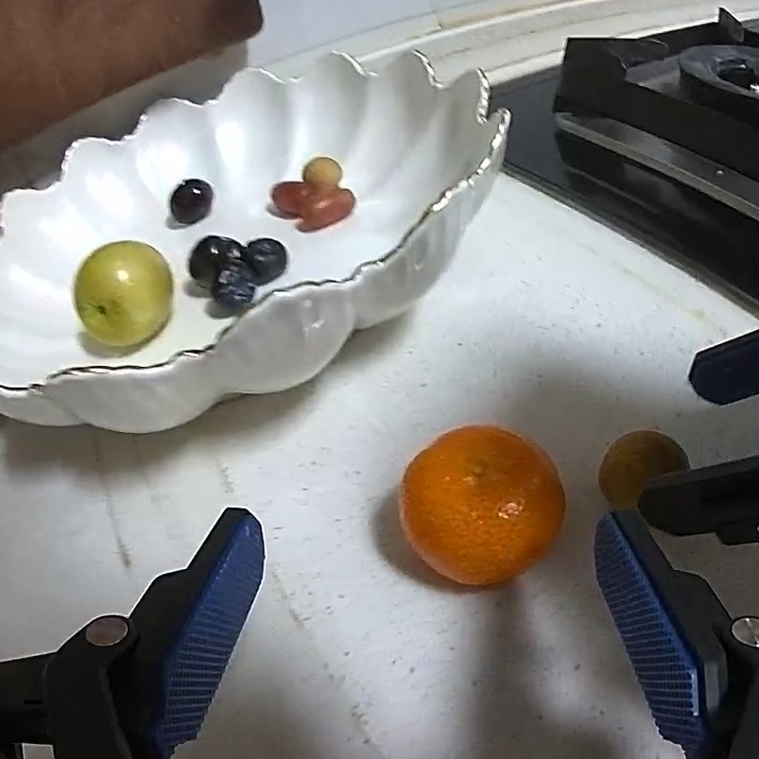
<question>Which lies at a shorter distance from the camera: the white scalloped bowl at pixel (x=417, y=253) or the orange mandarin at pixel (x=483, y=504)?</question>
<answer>the orange mandarin</answer>
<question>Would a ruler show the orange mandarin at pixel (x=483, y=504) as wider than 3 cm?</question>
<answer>yep</answer>
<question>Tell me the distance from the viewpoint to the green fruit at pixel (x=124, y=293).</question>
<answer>about 22.4 cm</answer>
